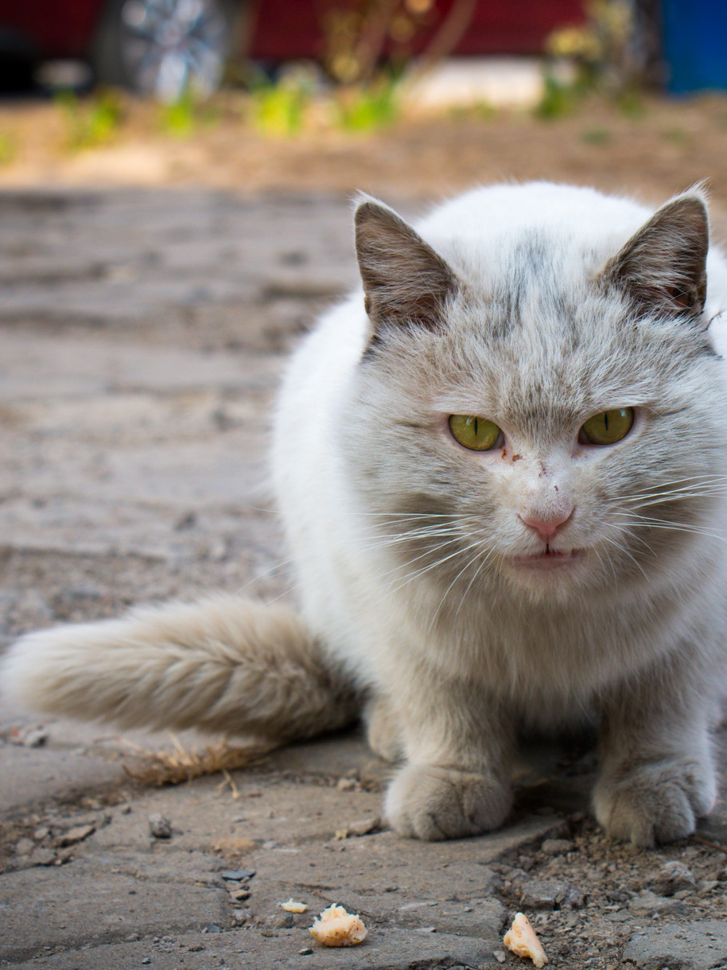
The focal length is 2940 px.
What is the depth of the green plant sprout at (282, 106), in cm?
297.6
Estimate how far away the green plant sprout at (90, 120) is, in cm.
292.8
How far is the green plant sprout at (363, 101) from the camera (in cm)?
301.2
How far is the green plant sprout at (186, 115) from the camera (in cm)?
299.0
